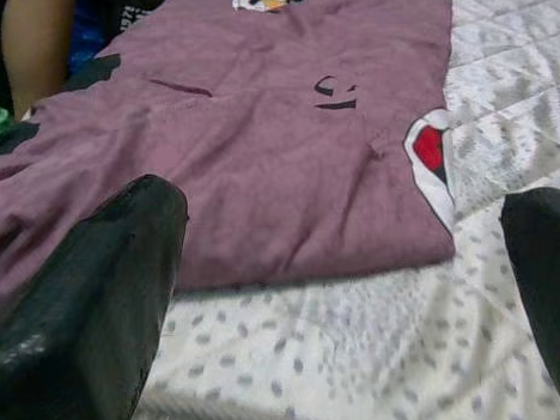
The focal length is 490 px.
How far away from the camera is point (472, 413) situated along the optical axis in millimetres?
246

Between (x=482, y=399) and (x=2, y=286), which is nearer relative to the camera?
(x=482, y=399)

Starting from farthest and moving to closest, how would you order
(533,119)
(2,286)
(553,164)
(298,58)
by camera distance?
(298,58)
(533,119)
(553,164)
(2,286)

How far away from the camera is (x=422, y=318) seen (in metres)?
0.290

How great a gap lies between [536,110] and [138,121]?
1.244ft

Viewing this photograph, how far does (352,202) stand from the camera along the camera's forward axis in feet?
1.041

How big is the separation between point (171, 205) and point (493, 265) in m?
0.280

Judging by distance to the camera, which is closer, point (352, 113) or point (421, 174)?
point (421, 174)

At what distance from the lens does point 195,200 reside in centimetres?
30.2

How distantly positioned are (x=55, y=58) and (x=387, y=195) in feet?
2.682

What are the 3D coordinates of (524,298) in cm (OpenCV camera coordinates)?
(4.8, 1.7, 9.5)

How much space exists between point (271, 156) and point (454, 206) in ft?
0.468

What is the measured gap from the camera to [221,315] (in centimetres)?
29.9

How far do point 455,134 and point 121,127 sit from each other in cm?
29.3

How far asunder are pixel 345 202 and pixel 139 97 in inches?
10.90

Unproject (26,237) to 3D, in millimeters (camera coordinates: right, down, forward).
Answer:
(-143, 15, 289)

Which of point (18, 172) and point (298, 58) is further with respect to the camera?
point (298, 58)

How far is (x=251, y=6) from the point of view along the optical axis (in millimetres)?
687

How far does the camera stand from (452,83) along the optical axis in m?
0.523

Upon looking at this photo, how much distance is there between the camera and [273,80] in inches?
19.17

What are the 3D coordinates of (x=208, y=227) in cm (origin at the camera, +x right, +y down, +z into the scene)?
(-4.2, 1.0, 29.9)

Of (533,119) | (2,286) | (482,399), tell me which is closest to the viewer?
(482,399)

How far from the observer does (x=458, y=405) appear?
250 millimetres
